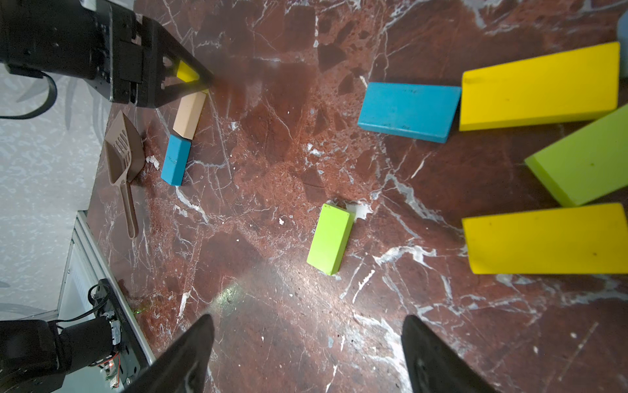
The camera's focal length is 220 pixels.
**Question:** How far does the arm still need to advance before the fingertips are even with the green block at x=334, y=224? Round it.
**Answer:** The green block at x=334, y=224 is 9 cm ahead.

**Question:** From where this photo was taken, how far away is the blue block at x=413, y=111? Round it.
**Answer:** I'd estimate 15 cm.

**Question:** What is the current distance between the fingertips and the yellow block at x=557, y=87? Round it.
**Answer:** Something like 17 cm.

